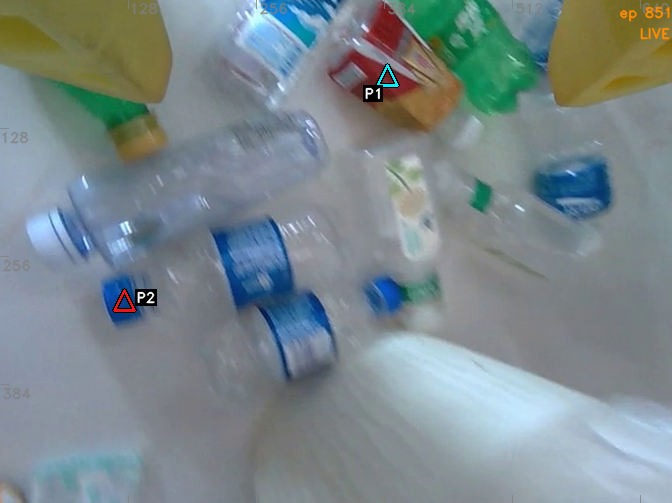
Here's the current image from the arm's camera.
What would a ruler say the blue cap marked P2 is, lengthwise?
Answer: 29 mm
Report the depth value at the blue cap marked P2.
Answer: 284 mm
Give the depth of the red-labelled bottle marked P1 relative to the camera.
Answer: 323 mm
